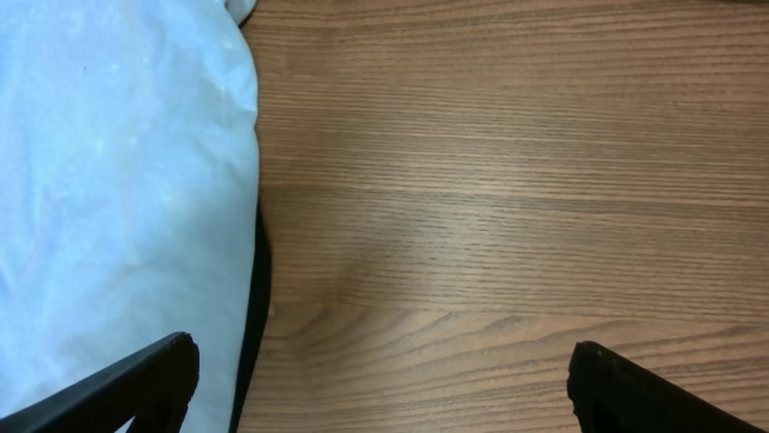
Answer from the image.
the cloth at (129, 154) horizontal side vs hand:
left
